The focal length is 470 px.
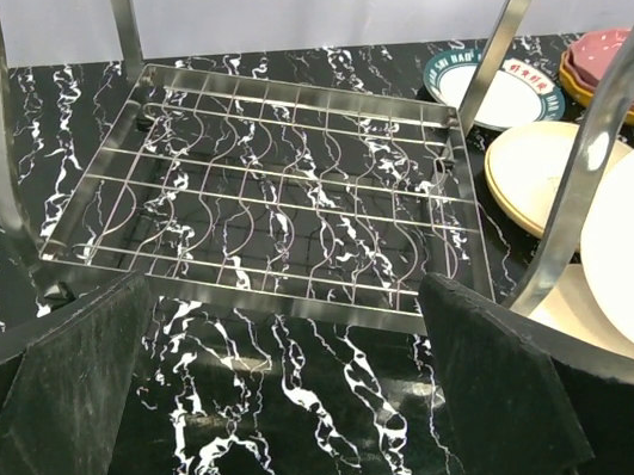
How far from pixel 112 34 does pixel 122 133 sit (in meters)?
0.22

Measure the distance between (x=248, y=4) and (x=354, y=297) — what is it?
17.94 inches

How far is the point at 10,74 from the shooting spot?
0.61 m

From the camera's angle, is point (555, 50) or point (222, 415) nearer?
point (222, 415)

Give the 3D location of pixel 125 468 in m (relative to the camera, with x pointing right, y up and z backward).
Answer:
(-0.141, -0.171, -0.339)

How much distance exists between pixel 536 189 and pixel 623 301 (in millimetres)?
177

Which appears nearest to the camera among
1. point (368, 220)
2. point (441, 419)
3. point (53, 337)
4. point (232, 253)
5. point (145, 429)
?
point (53, 337)

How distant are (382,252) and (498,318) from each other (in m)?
0.39

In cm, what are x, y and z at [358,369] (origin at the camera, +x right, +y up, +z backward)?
(3.6, -11.5, -40.9)

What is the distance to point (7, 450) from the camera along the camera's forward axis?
0.07m

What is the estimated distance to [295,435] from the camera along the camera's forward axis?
1.210 feet

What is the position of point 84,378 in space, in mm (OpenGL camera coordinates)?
(-50, -31, -98)

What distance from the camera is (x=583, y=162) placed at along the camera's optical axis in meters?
0.29

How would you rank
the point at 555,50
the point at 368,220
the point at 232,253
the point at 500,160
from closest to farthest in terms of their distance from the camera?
the point at 232,253 < the point at 368,220 < the point at 500,160 < the point at 555,50

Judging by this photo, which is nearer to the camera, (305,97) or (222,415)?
(222,415)

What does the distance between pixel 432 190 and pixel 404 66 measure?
26.9cm

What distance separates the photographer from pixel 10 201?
307mm

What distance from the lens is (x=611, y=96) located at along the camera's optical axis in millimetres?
270

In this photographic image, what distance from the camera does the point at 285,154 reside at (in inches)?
22.32

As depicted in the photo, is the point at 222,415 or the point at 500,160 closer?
the point at 222,415

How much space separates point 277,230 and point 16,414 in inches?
16.57

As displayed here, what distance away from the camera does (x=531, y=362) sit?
0.283 ft

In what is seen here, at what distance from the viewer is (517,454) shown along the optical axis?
9.2cm
